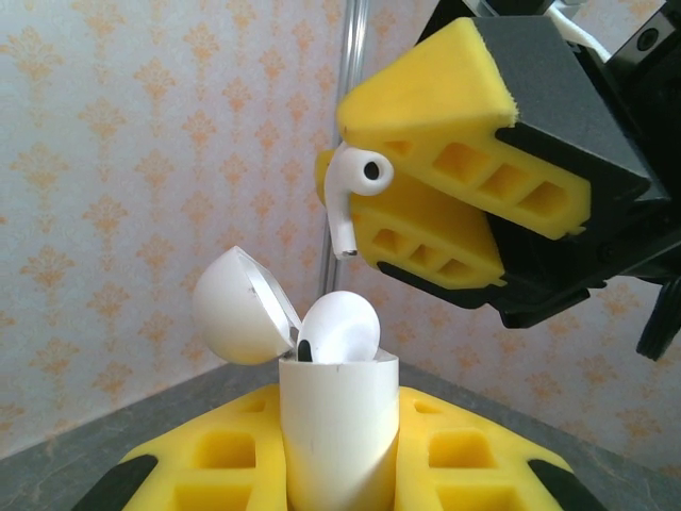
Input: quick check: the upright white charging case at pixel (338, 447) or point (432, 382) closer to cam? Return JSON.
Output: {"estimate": "upright white charging case at pixel (338, 447)"}
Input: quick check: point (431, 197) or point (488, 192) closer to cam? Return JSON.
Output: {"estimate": "point (488, 192)"}
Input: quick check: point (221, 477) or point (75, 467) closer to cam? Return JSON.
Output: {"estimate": "point (221, 477)"}
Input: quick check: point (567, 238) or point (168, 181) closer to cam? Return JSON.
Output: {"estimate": "point (567, 238)"}
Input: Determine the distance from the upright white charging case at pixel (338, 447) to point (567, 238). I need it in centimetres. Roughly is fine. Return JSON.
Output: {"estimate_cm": 8}
